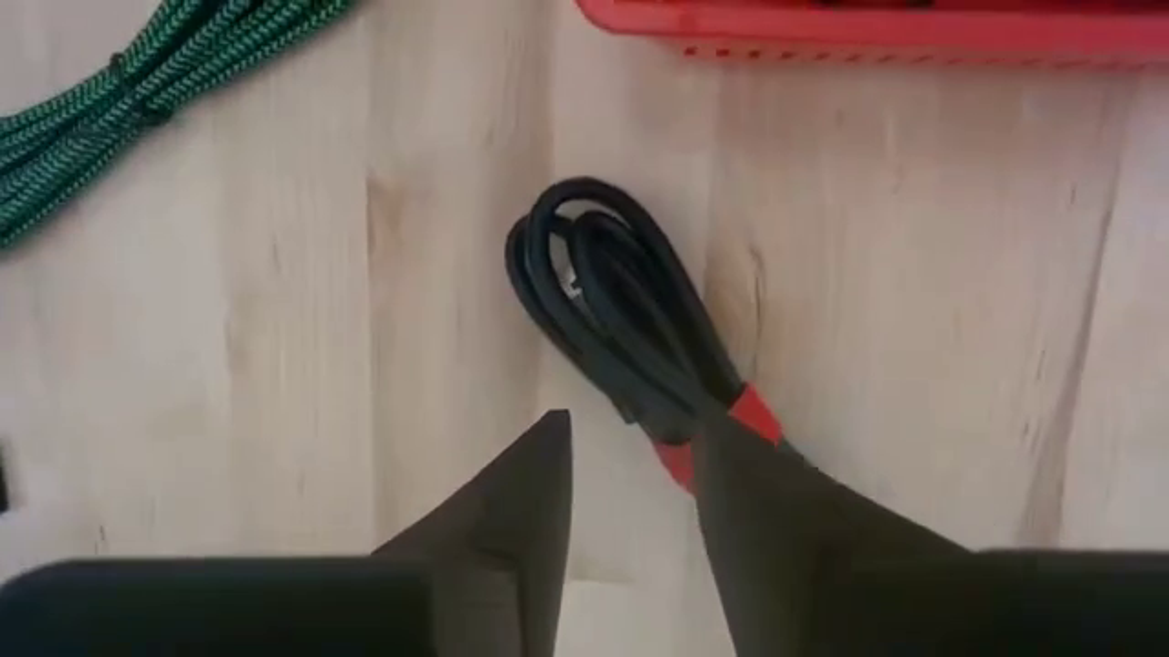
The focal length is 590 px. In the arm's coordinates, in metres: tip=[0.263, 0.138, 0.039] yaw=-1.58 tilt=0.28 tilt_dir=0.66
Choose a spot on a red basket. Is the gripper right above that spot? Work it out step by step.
Red basket: pixel (1065, 33)
Going straight down, the gripper lands at: (645, 400)
Gap right in the image ≈ 0.058 m
Gap up in the image ≈ 0.065 m
Image right, in the arm's axes = (cos(yaw), sin(yaw)) = (cos(-1.58), sin(-1.58)) = (-0.009, -1.000)
Image up, in the arm's axes = (-sin(yaw), cos(yaw)) = (1.000, -0.009)
Move = gap right × image right + gap up × image up = 0.058 × (-0.009, -1.000) + 0.065 × (1.000, -0.009) = (0.064, -0.059) m
Goal = tip + move = (0.263, 0.138) + (0.064, -0.059) = (0.327, 0.079) m
Distance to move = √(0.064² + (-0.059)²) = 0.087 m
Lined up (within 0.02 m)? 0.087 ≥ 0.02, so no
